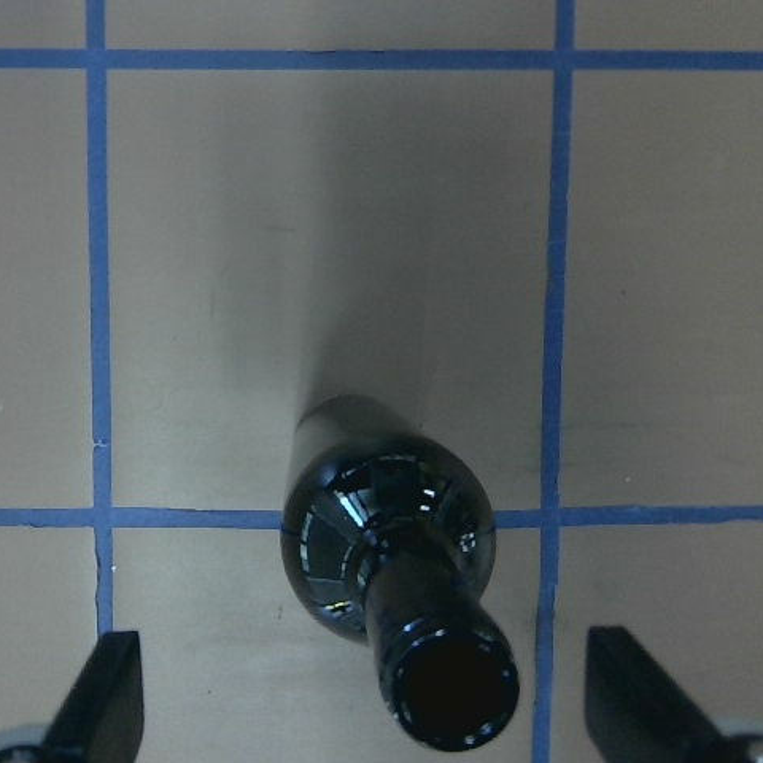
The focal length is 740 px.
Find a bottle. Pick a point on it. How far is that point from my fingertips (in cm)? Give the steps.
Where the fingertips would meet: at (358, 648), depth ≈ 16.0 cm
Bottle: at (387, 533), depth ≈ 22.1 cm
Ahead = object depth - fingertip depth = 22.1 - 16.0 = 6.1 cm
Right of the fingertips ≈ 1.3 cm
Down from the fingertips ≈ -1.2 cm
Straight-line distance = sqrt(ahead^2 + right^2 + down^2) = sqrt(6.1^2 + 1.3^2 + (-1.2)^2) = 6.4 cm
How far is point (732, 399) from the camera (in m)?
0.40
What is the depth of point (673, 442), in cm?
39.7
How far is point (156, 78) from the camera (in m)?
0.38
